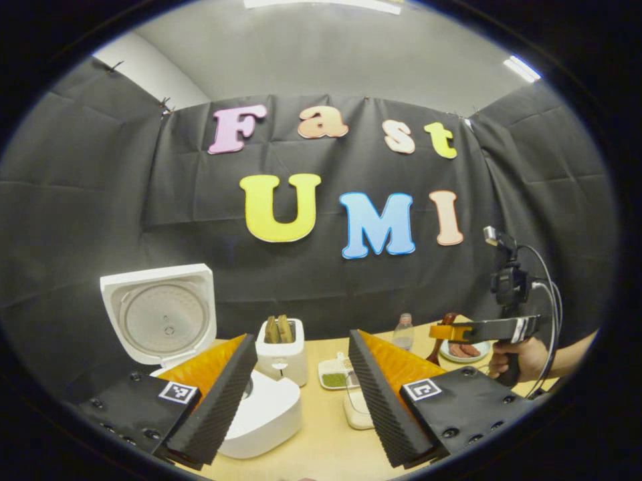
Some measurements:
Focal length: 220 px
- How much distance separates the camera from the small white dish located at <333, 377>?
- 548 mm
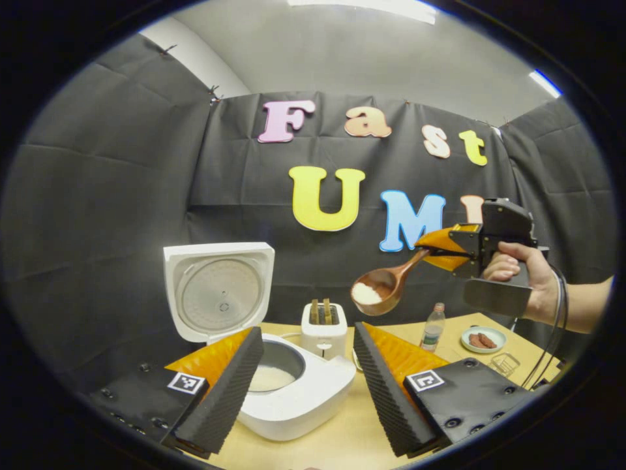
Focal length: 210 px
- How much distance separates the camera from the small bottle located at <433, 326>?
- 536 mm
